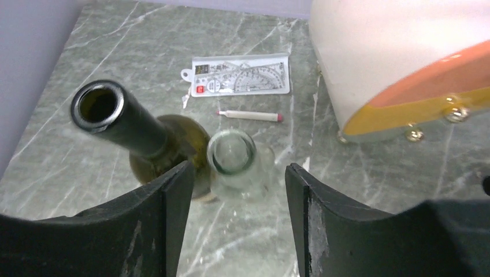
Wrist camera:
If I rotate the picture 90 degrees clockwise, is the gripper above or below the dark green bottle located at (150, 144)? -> below
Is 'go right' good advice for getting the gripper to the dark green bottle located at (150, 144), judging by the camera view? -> no
